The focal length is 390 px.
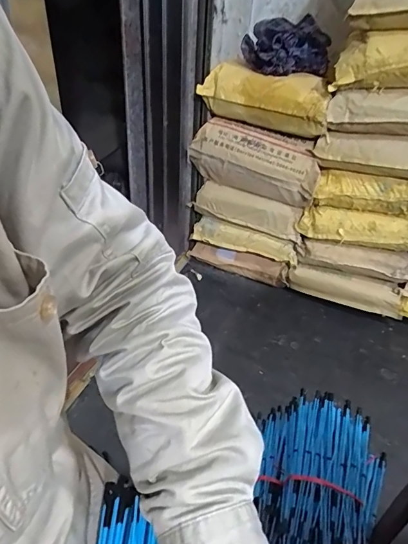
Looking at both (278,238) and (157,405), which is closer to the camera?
(157,405)

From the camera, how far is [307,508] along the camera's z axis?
599mm

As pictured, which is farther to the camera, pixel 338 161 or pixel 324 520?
pixel 338 161

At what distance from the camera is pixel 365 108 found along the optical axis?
1125 millimetres

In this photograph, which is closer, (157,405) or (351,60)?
(157,405)

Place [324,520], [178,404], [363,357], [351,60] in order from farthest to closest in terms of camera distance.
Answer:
[363,357], [351,60], [324,520], [178,404]

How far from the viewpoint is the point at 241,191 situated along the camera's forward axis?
1.432 meters

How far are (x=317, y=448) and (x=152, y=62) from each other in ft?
3.964

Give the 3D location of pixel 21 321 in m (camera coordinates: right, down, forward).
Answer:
(-0.077, 0.021, 0.165)

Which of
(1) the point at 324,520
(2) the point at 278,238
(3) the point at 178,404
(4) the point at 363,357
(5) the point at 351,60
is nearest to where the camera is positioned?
(3) the point at 178,404

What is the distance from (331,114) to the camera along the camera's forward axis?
3.926ft

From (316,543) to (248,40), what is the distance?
130.0 centimetres

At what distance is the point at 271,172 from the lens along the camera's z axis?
4.361 feet

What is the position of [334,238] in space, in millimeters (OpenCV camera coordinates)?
(457, -118, 1362)

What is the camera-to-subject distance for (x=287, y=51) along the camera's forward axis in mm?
1164

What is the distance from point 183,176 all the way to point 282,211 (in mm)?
389

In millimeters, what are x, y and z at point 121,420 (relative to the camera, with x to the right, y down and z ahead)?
(-60, 108, 283)

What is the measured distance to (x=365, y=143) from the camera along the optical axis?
1.200m

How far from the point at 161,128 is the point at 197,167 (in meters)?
0.183

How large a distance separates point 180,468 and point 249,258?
129.0 cm

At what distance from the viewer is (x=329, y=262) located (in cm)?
141.6

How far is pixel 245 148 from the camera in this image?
1323mm

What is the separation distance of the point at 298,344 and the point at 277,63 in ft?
2.942
